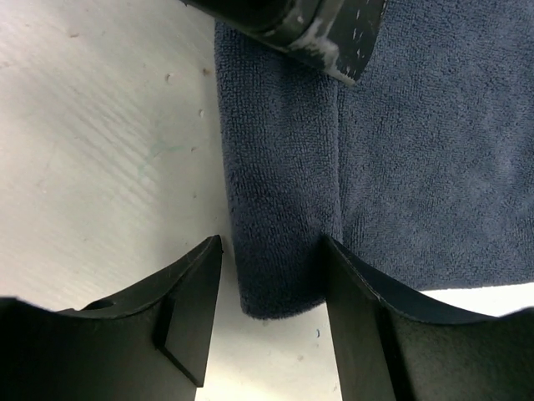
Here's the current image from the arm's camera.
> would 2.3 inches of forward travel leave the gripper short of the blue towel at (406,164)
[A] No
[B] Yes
A
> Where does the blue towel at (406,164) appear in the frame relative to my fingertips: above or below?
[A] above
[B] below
A
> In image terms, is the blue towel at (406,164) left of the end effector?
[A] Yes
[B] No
B
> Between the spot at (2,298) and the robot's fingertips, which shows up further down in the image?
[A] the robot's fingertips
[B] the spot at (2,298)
B
